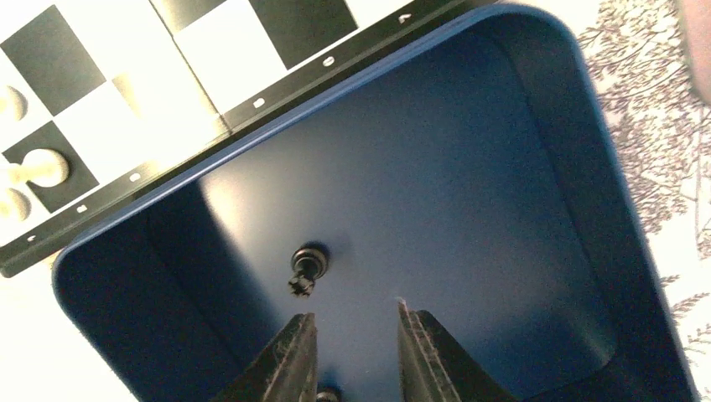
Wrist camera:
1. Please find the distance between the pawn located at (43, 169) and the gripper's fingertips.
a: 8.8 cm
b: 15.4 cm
b
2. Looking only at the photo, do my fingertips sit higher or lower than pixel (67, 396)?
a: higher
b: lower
a
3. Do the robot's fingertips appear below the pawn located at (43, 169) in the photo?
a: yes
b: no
a
